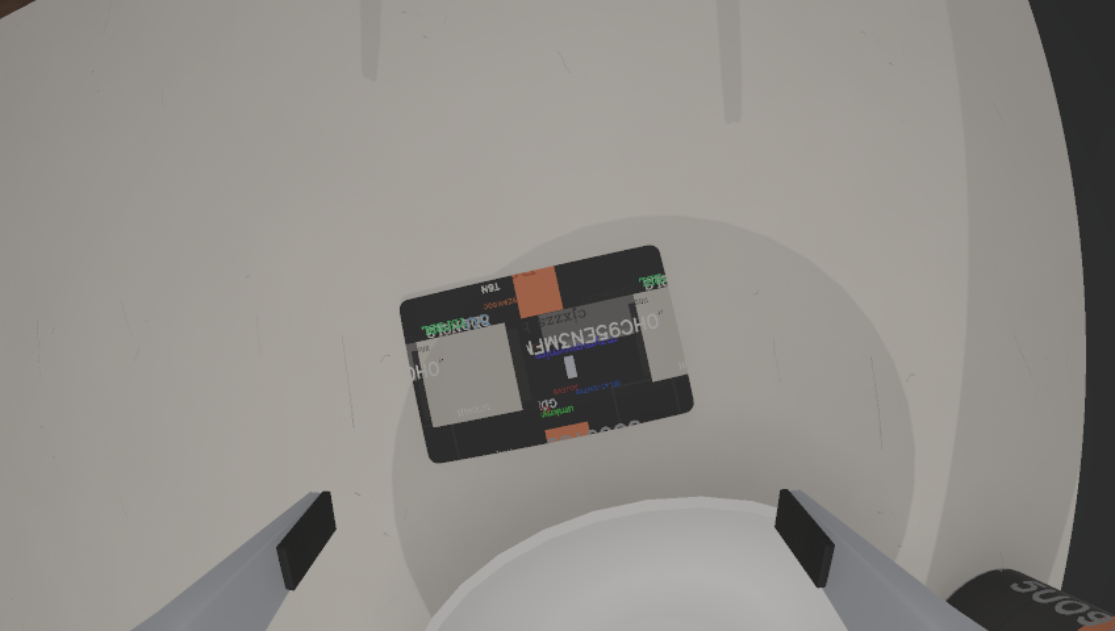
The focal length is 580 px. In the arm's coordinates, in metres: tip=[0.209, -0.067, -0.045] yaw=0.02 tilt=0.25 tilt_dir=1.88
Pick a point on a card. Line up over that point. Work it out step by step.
Card: at (546, 355)
Going straight down, the gripper lands at: (567, 475)
Gap right in the picture: about -0.006 m
Gap up in the picture: about 0.038 m
Picture right, in the arm's axes = (cos(yaw), sin(yaw)) = (cos(0.02), sin(0.02)) = (1.000, 0.020)
Picture up, in the arm's axes = (-sin(yaw), cos(yaw)) = (-0.020, 1.000)
Move = gap right * picture right + gap up * picture up = -0.006 * (1.000, 0.020) + 0.038 * (-0.020, 1.000) = (-0.007, 0.038) m
Goal = tip + move = (0.209, -0.067) + (-0.007, 0.038) = (0.202, -0.029) m
Distance to move = sqrt((-0.007)^2 + 0.038^2) = 0.039 m
Already lined up (within 0.02 m)? 0.039 >= 0.02, so no
